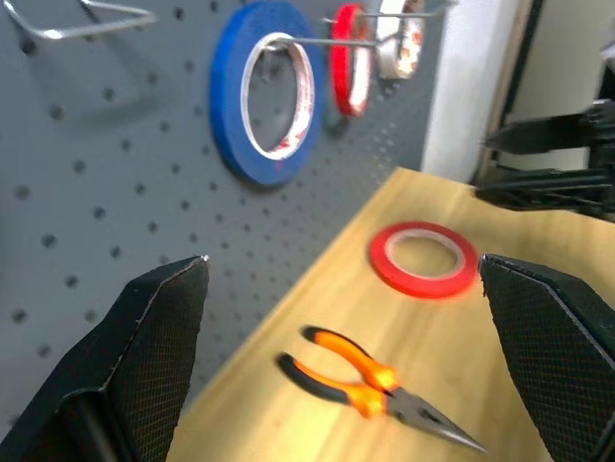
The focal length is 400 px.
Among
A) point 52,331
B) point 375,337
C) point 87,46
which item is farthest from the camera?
point 375,337

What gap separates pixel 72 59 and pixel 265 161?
0.127 m

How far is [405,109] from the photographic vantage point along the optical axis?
519 mm

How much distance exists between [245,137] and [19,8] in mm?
122

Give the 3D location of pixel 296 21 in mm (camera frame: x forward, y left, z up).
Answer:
(246, 7, 131)

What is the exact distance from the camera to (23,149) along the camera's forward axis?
0.144 m

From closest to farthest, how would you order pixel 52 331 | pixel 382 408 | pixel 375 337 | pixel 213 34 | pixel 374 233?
pixel 52 331
pixel 213 34
pixel 382 408
pixel 375 337
pixel 374 233

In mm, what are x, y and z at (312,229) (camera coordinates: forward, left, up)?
(381, -5, 1)

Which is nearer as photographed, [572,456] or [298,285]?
[572,456]

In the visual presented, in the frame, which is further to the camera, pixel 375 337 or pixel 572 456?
pixel 375 337

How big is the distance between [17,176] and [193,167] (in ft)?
0.293

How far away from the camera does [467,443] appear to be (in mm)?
258

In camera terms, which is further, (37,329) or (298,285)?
(298,285)

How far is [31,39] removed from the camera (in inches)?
5.35

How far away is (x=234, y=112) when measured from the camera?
222mm

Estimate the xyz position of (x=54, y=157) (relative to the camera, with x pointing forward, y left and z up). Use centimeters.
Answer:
(15.5, 10.0, 2.9)

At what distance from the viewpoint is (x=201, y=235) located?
0.804ft

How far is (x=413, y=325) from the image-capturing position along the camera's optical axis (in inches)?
13.49

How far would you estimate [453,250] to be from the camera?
41.7 centimetres

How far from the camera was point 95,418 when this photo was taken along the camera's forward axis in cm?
5.7

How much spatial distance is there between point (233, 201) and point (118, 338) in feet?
0.662

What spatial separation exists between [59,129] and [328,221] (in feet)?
0.928
